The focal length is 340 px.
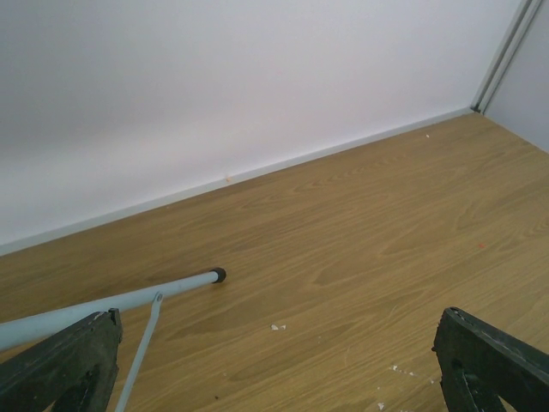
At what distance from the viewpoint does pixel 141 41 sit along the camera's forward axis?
0.397 metres

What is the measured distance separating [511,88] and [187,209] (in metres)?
0.736

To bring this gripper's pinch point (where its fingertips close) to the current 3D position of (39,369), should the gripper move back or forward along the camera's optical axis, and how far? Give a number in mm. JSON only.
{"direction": "back", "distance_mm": 31}

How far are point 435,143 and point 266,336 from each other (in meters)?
0.511

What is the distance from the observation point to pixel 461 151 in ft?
2.126

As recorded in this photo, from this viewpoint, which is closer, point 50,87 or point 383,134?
point 50,87

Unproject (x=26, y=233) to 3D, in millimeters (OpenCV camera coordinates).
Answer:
(-364, 34, 490)

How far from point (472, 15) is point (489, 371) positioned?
2.413 ft

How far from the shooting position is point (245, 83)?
0.496 meters

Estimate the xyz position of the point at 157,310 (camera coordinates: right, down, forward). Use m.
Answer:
(-0.100, 0.087, 0.291)

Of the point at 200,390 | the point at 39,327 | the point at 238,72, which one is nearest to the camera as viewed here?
the point at 39,327

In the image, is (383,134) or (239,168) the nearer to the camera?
(239,168)

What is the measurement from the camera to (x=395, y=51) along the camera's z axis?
22.93 inches

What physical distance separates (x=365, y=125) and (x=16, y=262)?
24.74 inches

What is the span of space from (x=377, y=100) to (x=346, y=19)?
18.5cm

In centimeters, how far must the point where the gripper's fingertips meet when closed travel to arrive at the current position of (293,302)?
33.8

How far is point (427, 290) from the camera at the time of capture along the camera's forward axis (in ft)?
1.434

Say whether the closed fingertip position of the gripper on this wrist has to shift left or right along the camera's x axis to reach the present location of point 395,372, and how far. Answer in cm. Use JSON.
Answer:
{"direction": "right", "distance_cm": 13.4}

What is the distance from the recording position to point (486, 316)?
413 millimetres

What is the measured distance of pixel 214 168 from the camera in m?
0.574

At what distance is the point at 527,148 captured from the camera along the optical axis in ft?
2.168

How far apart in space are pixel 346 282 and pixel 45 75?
0.437m

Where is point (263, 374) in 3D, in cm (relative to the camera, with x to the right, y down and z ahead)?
(-1.0, 17.9, 36.2)

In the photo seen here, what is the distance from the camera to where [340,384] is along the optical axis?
356mm

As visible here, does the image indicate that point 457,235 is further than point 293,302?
Yes

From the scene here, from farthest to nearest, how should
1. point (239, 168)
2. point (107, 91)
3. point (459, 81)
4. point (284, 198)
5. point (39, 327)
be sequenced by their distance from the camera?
point (459, 81) → point (239, 168) → point (284, 198) → point (107, 91) → point (39, 327)

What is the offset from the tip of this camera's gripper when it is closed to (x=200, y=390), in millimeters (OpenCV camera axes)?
(-77, 156, 255)
